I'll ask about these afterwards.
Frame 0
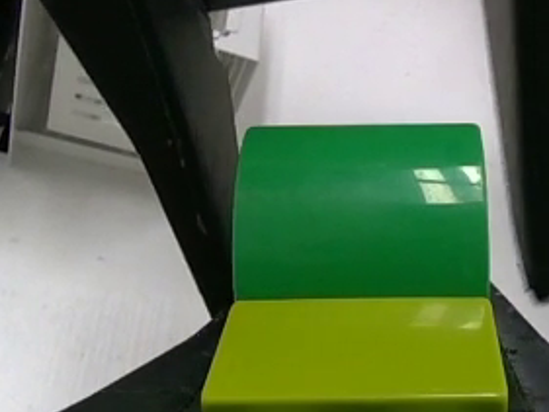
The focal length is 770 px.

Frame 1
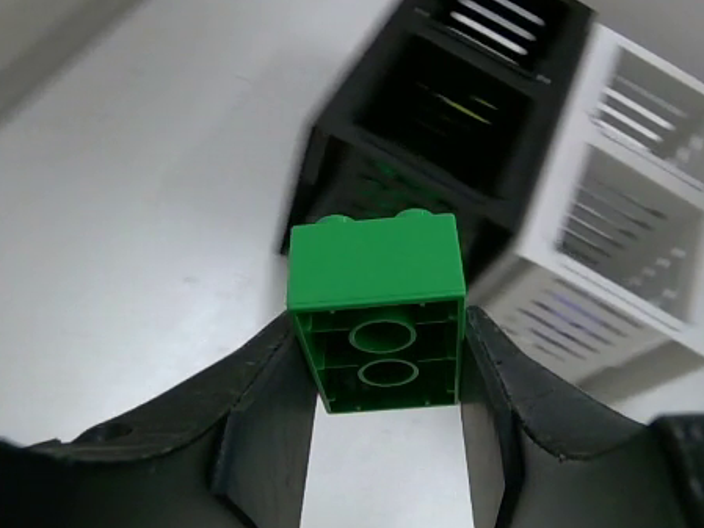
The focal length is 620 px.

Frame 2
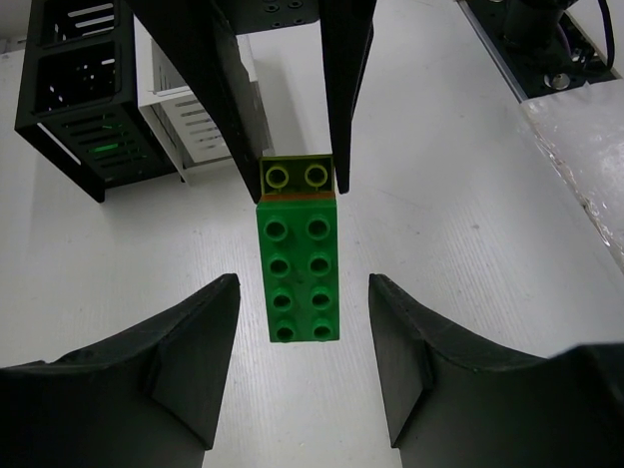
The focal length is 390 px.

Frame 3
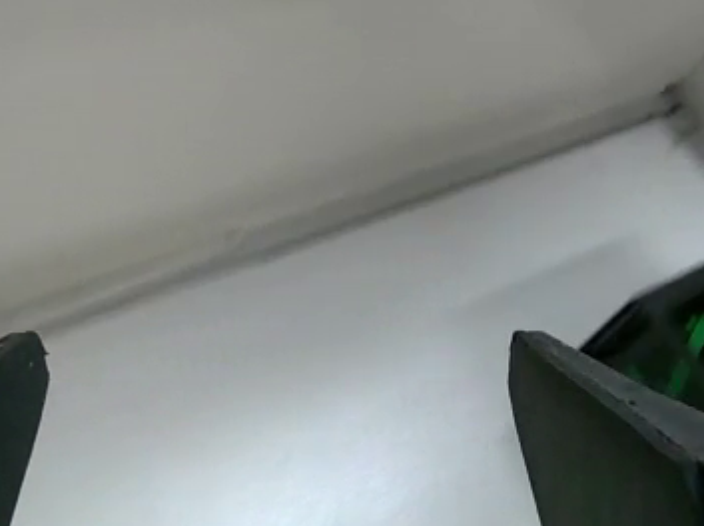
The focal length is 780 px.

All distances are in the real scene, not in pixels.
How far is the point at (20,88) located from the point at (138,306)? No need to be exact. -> 21 cm
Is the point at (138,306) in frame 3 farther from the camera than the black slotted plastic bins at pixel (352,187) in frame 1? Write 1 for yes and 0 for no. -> 1
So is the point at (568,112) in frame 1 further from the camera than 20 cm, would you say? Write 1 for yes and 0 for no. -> 1
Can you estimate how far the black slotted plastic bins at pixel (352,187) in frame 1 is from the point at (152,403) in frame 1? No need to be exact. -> 24 cm
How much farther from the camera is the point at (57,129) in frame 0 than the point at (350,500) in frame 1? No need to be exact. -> 12 cm
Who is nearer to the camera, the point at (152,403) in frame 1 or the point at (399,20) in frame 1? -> the point at (152,403) in frame 1
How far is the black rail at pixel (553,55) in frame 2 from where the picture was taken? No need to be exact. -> 49 cm
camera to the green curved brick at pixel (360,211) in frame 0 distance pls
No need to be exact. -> 9 cm
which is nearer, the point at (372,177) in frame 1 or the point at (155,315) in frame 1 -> the point at (372,177) in frame 1
